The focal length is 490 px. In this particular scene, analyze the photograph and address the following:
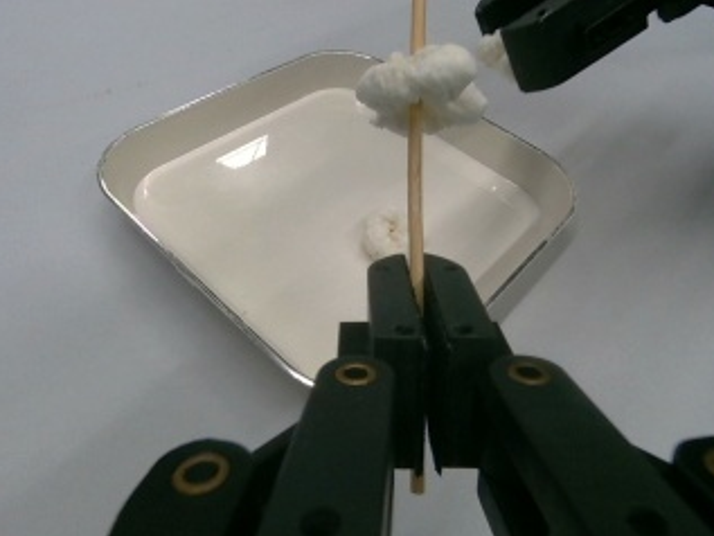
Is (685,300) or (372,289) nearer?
(372,289)

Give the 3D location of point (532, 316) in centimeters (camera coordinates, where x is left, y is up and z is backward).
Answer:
(-6.5, -1.8, -18.1)

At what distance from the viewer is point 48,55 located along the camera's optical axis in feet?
0.830

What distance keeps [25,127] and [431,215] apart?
184mm

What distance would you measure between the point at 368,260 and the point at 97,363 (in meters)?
0.098

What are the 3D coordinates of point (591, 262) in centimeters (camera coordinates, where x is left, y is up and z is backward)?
(-9.7, 0.2, -20.1)

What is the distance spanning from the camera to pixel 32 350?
5.96 inches

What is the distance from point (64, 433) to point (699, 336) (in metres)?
0.218

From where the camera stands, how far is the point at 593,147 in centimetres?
25.4

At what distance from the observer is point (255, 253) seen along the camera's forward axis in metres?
0.183

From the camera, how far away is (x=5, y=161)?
0.201 meters

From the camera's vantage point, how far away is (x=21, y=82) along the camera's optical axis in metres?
0.236

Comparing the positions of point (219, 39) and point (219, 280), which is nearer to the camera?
point (219, 280)

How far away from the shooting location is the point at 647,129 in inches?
10.66

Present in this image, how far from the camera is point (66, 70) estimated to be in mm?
246

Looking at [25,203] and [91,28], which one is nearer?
[25,203]

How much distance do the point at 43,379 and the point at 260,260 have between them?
0.077 m
